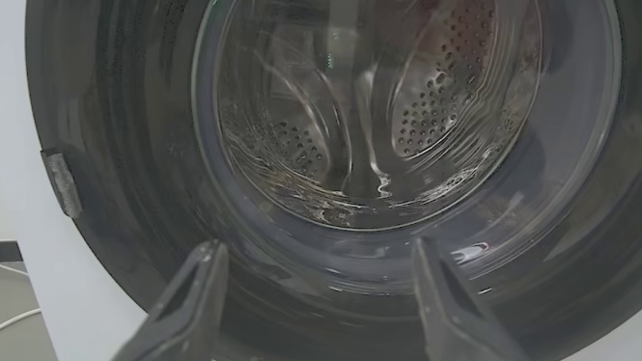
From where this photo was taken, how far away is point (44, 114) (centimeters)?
31 cm.

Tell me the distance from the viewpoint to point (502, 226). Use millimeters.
411 mm.

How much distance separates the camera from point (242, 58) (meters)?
0.36 m.

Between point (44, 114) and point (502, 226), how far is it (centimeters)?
36 cm.

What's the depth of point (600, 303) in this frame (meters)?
0.37 m.

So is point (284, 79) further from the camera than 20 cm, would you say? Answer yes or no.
Yes.

